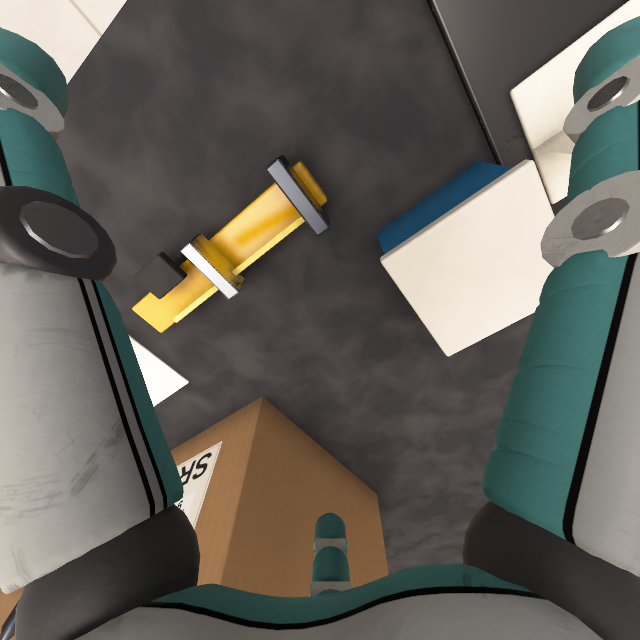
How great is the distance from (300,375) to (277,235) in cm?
16.6

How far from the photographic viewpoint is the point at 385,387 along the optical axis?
357 millimetres

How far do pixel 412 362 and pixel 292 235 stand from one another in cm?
18.4

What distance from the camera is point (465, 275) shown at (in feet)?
0.694

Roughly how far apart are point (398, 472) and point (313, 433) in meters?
0.143

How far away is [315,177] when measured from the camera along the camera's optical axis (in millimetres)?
244

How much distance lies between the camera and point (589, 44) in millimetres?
193

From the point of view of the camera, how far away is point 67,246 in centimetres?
4.9

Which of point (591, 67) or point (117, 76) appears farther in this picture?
point (117, 76)

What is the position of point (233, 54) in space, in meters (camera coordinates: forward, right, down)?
(0.206, -0.057, -0.174)

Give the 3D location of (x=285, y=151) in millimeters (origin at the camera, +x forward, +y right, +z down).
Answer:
(235, -26, -126)

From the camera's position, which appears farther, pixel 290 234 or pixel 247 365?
pixel 247 365

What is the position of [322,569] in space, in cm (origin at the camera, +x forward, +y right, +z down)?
(14.3, 0.1, 11.3)

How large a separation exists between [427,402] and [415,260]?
221 millimetres

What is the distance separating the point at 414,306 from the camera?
22.4cm

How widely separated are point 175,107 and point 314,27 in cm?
10.7

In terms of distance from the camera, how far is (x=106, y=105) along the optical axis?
0.726ft

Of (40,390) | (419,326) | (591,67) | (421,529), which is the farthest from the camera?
(421,529)

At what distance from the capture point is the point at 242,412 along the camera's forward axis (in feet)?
1.201

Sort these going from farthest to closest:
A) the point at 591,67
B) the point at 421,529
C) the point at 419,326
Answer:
1. the point at 421,529
2. the point at 419,326
3. the point at 591,67

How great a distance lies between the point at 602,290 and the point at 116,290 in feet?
1.125

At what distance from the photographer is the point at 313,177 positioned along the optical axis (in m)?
0.244

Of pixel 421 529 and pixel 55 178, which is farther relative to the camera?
pixel 421 529
